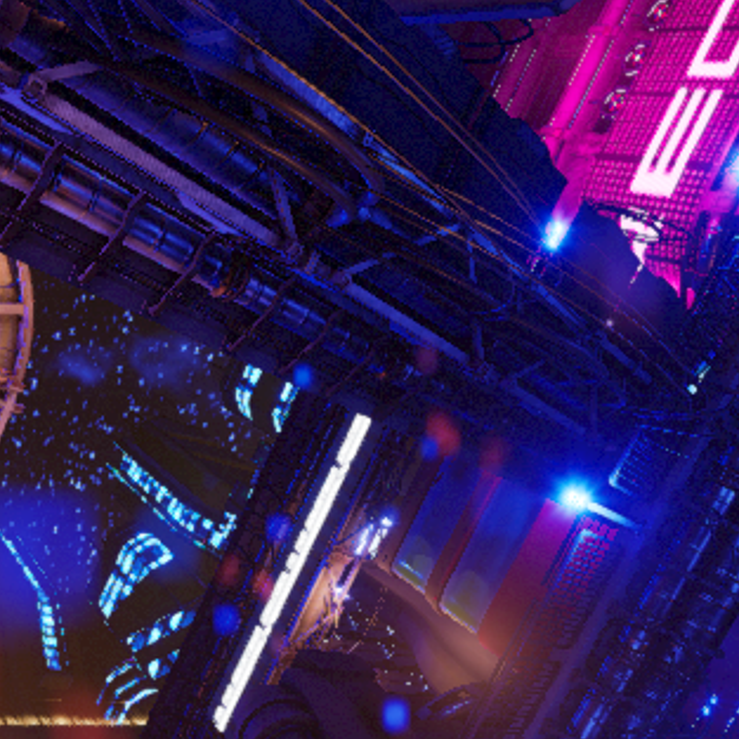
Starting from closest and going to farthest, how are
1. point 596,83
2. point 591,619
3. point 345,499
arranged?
point 591,619
point 596,83
point 345,499

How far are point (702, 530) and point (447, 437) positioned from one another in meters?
7.33

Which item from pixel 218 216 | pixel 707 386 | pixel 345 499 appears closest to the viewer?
pixel 218 216

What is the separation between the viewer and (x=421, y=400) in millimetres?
21232

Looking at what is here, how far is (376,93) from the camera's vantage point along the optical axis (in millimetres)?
18354

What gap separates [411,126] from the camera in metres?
19.2

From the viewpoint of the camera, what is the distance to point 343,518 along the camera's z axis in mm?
50582

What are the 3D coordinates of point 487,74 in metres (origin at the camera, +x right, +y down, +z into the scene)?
(7.70, -18.73, 55.86)

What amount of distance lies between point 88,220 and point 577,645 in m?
14.4

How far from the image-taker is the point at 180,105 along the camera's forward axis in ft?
30.3

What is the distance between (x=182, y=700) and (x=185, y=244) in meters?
50.1

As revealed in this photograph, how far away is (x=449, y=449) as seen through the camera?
72.5ft

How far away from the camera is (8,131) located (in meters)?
12.5

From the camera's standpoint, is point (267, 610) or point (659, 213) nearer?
point (659, 213)

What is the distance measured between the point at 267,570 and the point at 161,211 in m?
43.7

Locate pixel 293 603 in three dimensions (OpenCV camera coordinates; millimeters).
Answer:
(-5350, 16609, 50651)

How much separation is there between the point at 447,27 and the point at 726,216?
56784mm

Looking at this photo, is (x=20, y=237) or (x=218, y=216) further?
(x=20, y=237)

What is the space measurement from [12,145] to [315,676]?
2632 cm

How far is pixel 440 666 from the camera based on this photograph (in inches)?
1974

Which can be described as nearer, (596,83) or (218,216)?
(218,216)

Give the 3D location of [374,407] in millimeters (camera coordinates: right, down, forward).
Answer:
(90, 1174, 20069)

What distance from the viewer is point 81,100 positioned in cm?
1126
